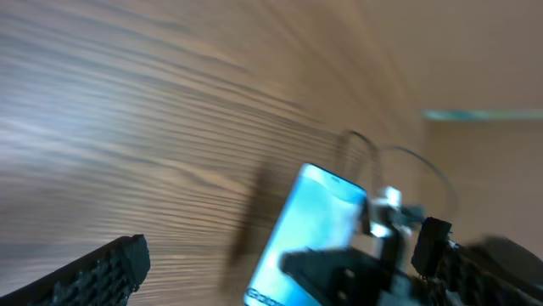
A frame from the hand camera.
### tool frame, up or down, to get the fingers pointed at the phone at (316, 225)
Down.

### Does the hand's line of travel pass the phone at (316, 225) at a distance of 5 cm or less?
No.

